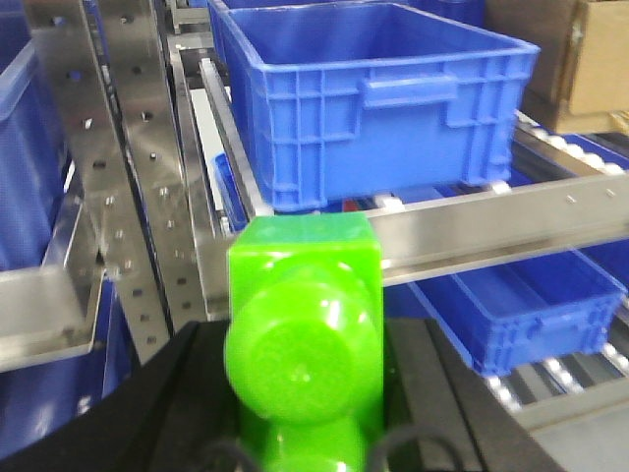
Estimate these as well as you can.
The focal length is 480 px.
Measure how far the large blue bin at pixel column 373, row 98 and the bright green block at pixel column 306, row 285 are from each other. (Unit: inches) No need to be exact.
17

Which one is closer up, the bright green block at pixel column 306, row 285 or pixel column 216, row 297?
bright green block at pixel column 306, row 285

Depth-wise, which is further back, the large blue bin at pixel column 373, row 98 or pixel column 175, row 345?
large blue bin at pixel column 373, row 98

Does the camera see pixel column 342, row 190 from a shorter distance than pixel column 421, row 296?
Yes.

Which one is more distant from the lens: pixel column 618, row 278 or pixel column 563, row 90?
pixel column 618, row 278

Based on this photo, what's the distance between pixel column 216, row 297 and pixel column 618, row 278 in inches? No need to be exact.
44

